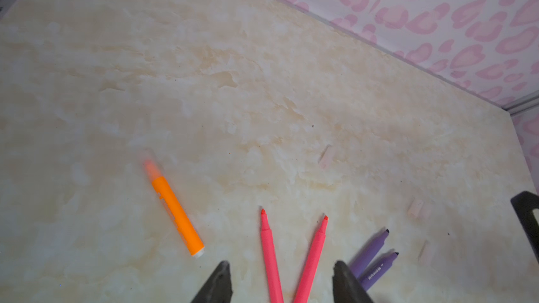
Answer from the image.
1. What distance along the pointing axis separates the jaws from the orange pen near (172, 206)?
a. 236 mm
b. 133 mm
b
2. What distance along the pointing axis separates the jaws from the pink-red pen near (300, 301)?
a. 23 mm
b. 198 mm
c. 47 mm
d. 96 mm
d
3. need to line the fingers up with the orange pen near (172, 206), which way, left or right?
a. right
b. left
b
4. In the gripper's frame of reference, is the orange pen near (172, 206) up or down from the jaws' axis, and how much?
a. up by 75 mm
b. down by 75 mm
b
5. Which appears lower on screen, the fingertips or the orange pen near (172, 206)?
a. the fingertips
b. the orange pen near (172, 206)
a
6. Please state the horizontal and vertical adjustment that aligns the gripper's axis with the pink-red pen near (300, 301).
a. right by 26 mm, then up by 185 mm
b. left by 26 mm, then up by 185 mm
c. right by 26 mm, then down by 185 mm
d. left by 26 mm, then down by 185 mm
c
